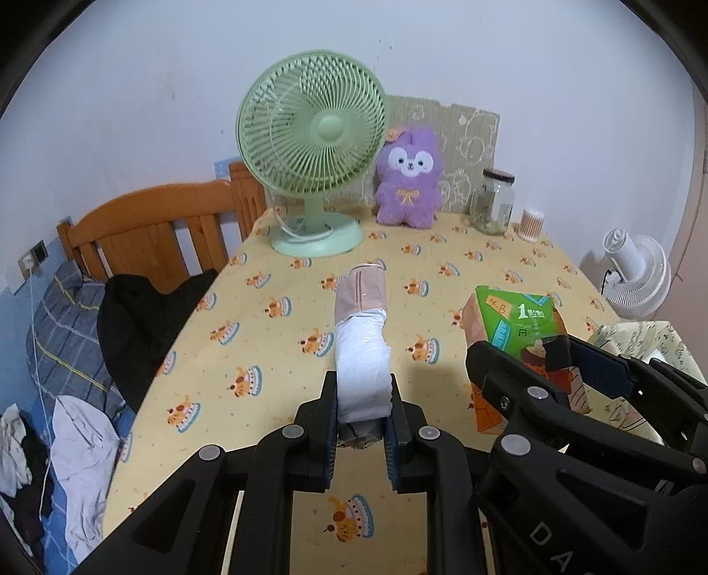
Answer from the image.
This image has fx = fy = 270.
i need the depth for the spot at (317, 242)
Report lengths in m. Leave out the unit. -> 0.443
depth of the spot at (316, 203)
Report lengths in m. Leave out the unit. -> 0.444
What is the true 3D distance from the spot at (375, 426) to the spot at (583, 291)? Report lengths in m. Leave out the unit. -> 0.515
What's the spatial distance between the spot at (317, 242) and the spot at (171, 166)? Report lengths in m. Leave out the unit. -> 0.506
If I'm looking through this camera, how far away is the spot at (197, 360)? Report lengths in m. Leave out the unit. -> 0.268
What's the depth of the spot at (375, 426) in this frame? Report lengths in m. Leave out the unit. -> 0.091
